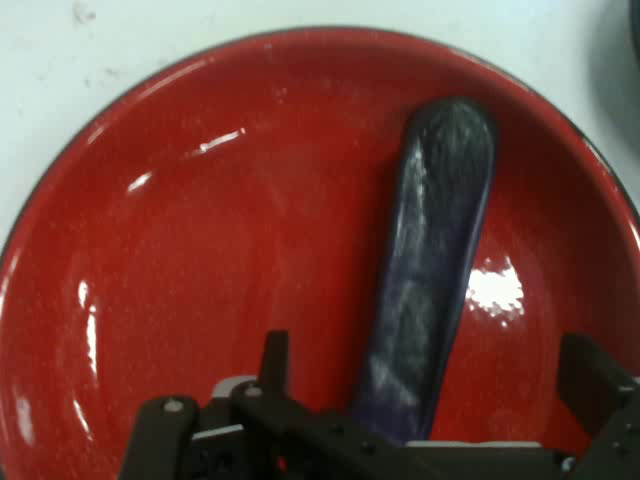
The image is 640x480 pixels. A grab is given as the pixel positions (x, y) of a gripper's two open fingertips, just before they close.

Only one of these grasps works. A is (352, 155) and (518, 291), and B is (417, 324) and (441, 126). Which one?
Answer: A

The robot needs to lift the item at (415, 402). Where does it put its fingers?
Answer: [[352, 262], [497, 288]]

